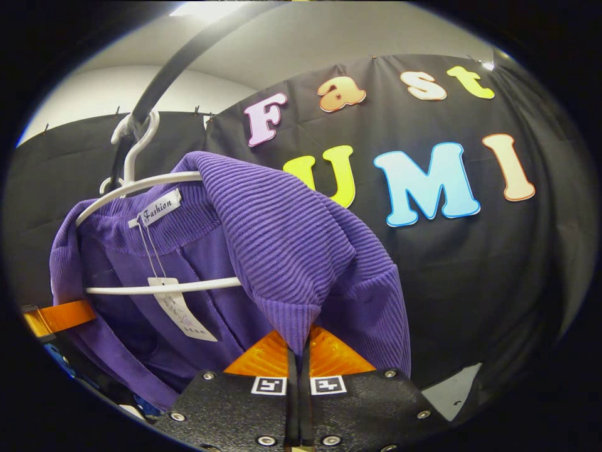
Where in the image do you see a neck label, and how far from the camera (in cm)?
[155,209], 13.4 cm

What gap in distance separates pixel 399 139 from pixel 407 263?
21.55 inches

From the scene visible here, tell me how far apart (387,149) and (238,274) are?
790 mm

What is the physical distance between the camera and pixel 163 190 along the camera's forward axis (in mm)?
134

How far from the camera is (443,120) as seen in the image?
1.810 ft

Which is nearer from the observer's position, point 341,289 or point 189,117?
point 341,289

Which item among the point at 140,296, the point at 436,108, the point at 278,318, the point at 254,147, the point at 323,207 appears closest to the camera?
the point at 278,318

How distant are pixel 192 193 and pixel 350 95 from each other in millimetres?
969

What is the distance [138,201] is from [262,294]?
0.152m

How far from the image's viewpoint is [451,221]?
0.569 m

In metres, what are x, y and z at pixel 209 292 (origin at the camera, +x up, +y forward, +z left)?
(-0.064, 0.149, 0.078)

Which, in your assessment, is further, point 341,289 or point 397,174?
point 397,174

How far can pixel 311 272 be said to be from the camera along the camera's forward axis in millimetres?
112

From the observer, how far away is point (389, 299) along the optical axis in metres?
0.119

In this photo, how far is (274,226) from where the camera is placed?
0.109 meters

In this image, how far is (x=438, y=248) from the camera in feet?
1.946

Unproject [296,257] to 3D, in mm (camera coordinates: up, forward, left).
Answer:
(-20, 109, 3)

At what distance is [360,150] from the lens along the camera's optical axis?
751mm
